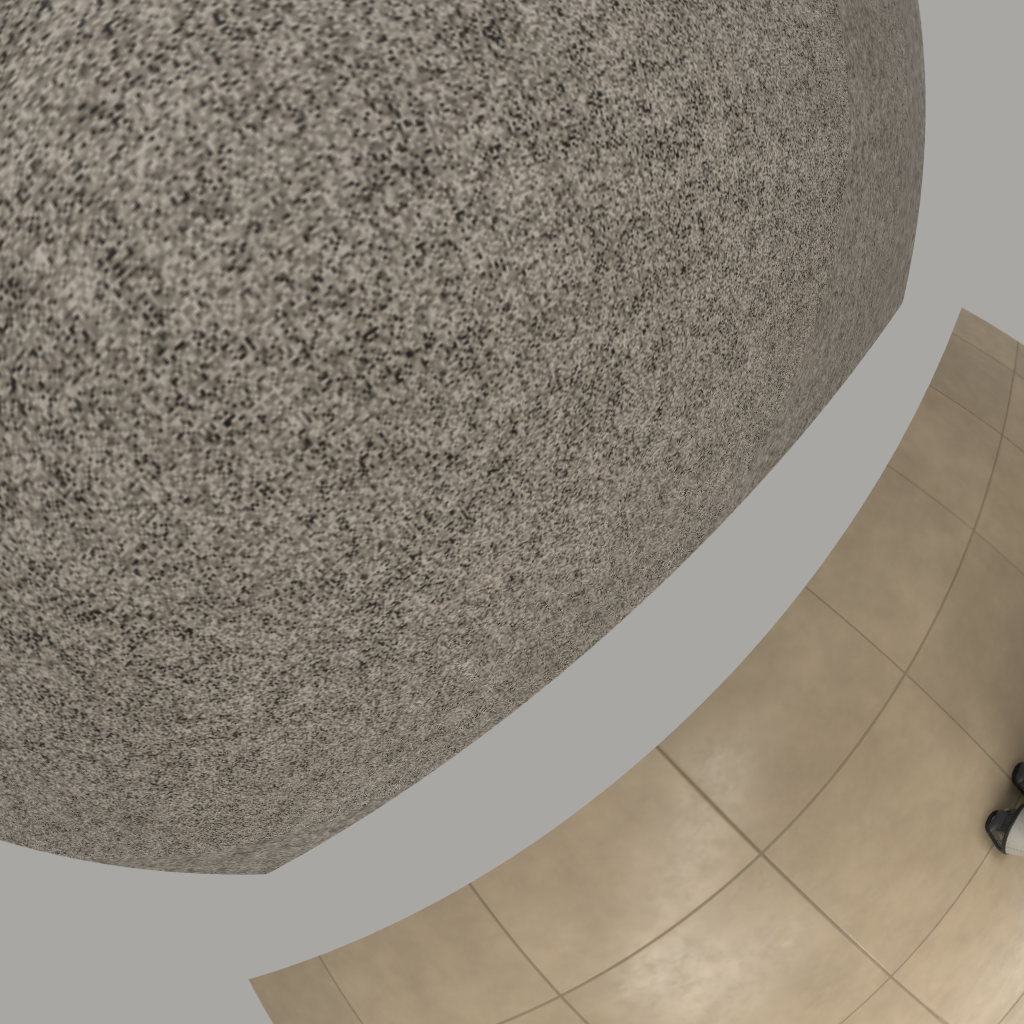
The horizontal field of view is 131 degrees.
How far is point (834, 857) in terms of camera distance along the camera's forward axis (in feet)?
2.092

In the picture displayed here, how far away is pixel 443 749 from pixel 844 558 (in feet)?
4.047

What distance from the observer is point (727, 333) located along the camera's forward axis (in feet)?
2.322

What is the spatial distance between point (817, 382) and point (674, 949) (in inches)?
64.59

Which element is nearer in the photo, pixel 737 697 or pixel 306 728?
pixel 306 728

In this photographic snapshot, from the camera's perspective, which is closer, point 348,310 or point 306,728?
point 348,310

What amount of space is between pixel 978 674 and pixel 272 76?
174.6 cm

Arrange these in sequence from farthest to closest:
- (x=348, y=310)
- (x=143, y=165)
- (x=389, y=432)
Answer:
(x=389, y=432), (x=348, y=310), (x=143, y=165)

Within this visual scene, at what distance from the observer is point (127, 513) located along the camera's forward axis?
310mm

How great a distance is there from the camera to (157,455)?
306 mm

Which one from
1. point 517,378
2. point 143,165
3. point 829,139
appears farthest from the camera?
point 829,139

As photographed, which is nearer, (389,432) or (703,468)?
(389,432)

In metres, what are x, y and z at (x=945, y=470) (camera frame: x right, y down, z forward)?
(1.526, -0.146, 1.052)

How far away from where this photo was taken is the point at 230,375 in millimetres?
316

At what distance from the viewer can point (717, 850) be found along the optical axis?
0.762 m

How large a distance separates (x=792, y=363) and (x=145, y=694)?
1460 mm

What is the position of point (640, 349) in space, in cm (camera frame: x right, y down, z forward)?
(18.4, -23.3, 59.9)

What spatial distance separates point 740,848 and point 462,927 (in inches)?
28.17

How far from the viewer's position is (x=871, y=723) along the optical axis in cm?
78.8

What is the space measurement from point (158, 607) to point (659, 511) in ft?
2.953

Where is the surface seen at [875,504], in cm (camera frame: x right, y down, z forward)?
(115.5, -2.4, 110.2)

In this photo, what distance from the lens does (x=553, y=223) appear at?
0.405 metres

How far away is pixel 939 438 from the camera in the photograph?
1119 millimetres
